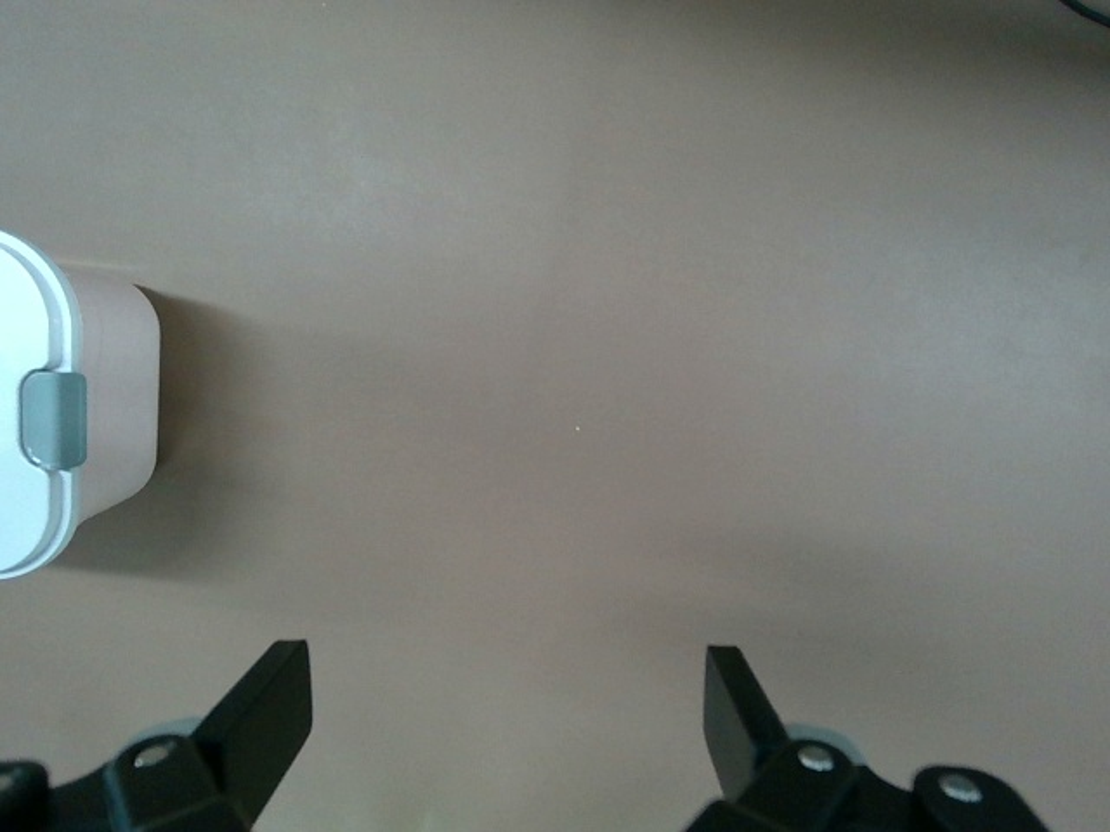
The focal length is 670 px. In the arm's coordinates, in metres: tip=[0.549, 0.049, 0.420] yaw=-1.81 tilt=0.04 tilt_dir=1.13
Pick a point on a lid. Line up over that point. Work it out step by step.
Lid: at (40, 319)
Spot straight below the gripper: (561, 435)
Error right in the image: about -0.303 m
Error up in the image: about 0.095 m
Image right, in the arm's axes = (cos(yaw), sin(yaw)) = (cos(-1.81), sin(-1.81)) = (-0.237, -0.972)
Image up, in the arm's axes = (-sin(yaw), cos(yaw)) = (0.972, -0.237)
Move = error right * image right + error up * image up = -0.303 * (-0.237, -0.972) + 0.095 * (0.972, -0.237) = (0.164, 0.272) m
Target = tip + move = (0.549, 0.049) + (0.164, 0.272) = (0.713, 0.321) m
Length of the move = sqrt(0.164^2 + 0.272^2) = 0.318 m
Lined up to begin with (within 0.02 m)? 0.318 >= 0.02, so no
